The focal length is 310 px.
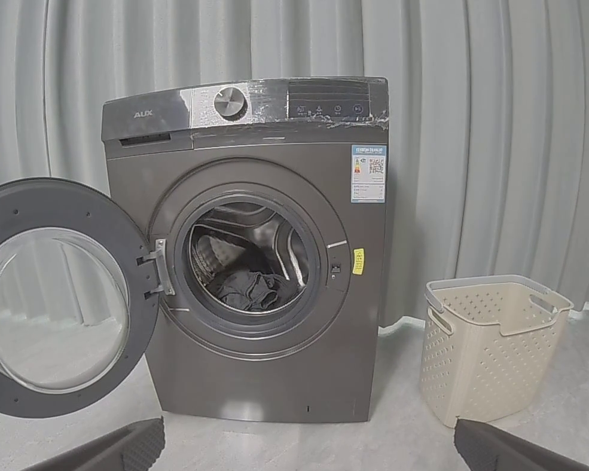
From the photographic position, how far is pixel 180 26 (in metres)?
0.984

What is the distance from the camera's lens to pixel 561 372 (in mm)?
823

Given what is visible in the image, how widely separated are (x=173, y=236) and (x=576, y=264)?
165.1 cm

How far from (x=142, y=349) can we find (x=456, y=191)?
114.8 cm

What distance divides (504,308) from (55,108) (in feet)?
5.985

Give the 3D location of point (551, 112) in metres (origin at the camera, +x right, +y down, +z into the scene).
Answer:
(1.032, -0.526, 0.994)

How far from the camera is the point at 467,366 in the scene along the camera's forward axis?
0.630 metres

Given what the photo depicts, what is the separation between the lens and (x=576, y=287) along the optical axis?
115.3 centimetres

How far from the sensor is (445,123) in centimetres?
105.4

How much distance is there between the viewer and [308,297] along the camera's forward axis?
0.654 meters

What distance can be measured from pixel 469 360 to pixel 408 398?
290 millimetres

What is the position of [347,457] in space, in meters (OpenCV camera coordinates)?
(0.129, 0.539, 0.637)

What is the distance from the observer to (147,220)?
636 mm

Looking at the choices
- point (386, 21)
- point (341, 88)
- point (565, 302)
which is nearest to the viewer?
point (341, 88)

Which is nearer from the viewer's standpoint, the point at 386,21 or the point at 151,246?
the point at 151,246

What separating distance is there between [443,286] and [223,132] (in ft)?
2.322

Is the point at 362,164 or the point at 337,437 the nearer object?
the point at 362,164

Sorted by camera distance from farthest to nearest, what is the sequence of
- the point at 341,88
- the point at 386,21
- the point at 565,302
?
the point at 386,21
the point at 565,302
the point at 341,88

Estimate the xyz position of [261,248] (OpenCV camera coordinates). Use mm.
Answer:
(-98, 37, 915)

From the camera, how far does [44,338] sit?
115.8 cm

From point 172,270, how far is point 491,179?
1.156m

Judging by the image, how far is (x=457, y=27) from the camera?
3.068ft

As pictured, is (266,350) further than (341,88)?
Yes
